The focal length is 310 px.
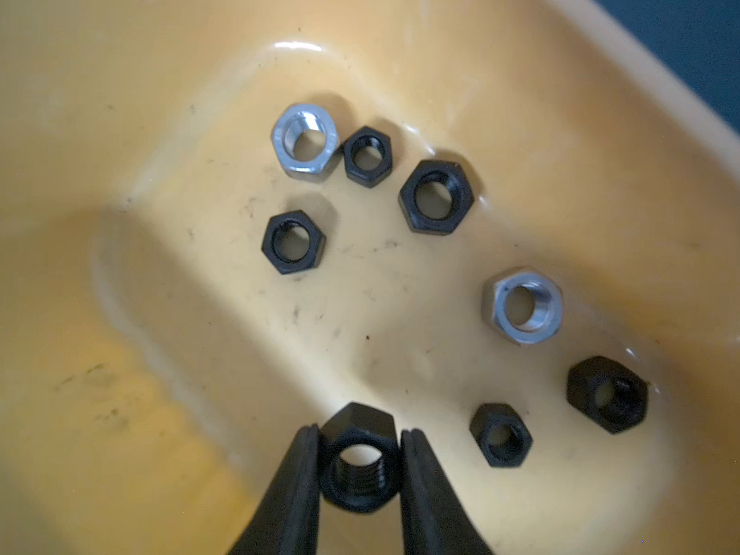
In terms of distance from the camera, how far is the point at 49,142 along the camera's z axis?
0.291 ft

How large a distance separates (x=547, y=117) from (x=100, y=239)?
158 mm

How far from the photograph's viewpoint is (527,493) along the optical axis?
12.4cm

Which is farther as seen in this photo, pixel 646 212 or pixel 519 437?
pixel 519 437

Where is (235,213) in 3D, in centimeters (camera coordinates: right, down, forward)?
(-5.5, -2.5, 12.4)

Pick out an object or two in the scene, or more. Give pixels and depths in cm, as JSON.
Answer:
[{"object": "held nut", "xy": [359, 474], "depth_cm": 8.9}]

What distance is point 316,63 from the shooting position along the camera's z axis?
0.12 meters

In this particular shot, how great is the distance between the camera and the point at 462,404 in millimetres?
123

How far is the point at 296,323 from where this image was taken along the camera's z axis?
123 mm

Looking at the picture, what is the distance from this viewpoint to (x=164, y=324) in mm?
121

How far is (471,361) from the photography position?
0.12 meters

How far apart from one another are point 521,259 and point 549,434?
0.06 meters

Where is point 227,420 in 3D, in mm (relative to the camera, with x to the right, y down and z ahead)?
(-57, 53, 121)

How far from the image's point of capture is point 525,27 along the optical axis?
69 mm

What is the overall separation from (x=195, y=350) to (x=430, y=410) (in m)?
0.10

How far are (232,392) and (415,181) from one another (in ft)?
0.34

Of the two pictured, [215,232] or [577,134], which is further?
[215,232]
